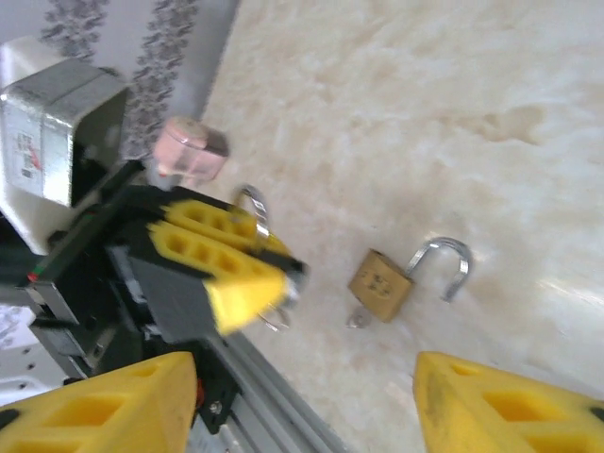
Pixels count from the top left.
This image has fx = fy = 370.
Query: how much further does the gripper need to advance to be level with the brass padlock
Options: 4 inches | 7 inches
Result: 7 inches
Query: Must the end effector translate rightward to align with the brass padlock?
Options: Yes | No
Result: Yes
